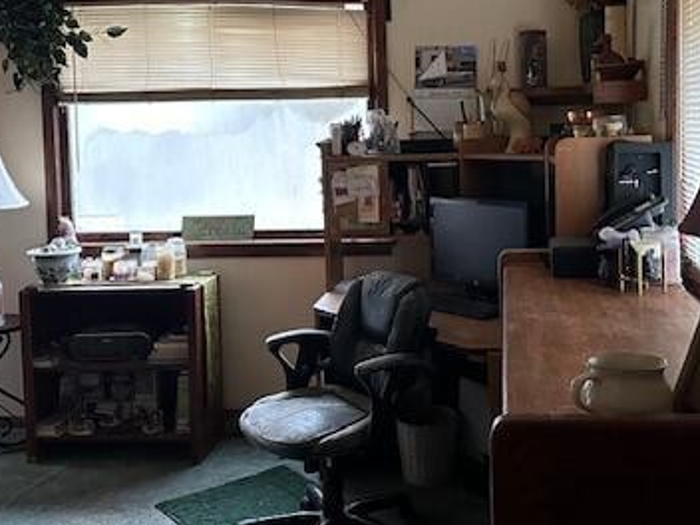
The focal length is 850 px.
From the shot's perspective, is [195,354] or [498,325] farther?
[195,354]

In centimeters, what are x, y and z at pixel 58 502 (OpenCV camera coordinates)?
(-110, 90, 345)

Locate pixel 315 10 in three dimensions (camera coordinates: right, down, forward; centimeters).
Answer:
(-16, -116, 387)

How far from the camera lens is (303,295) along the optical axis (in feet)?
13.3

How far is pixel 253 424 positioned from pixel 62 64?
206cm

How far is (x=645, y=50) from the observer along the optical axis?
10.1 feet

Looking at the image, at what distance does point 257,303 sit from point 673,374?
2.60 metres

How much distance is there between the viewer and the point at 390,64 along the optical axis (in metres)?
3.80

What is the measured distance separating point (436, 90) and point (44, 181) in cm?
191

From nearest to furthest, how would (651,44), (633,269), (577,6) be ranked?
(633,269), (651,44), (577,6)

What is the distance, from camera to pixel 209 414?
3873 millimetres

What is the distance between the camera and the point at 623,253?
2524 millimetres

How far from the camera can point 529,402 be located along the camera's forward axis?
157 centimetres

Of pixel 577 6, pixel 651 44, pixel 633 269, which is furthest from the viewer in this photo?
pixel 577 6

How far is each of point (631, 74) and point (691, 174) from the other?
0.57 meters

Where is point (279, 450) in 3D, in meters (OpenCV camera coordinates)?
(-0.21, 0.57, 2.69)

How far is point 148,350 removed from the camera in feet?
12.4

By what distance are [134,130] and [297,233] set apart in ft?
3.04

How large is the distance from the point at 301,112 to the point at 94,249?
1.18 meters

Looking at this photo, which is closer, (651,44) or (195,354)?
(651,44)

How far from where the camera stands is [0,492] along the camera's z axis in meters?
3.58

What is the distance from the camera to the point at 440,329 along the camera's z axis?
3.02 meters
